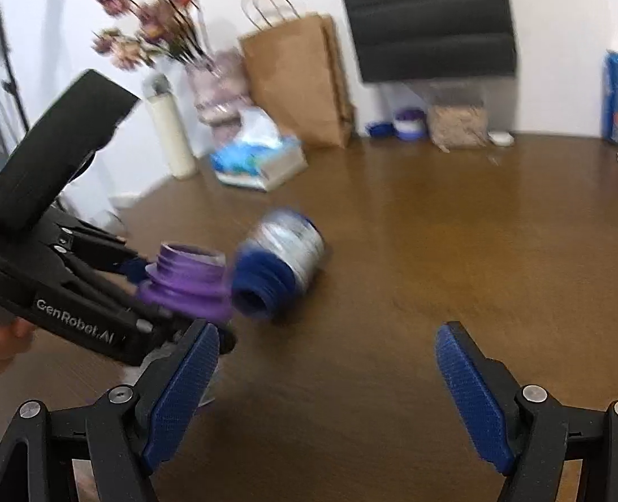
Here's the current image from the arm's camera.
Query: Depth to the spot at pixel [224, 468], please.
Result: 19.6 cm
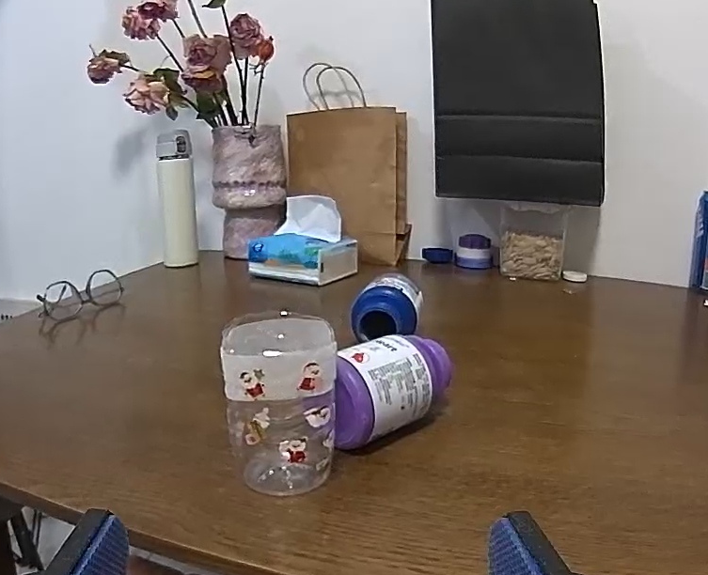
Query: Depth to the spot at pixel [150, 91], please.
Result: 88.3 cm
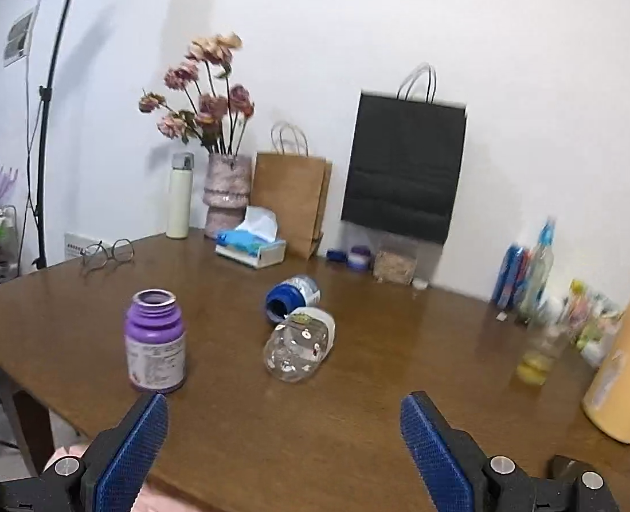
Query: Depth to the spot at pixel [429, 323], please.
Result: 63.3 cm
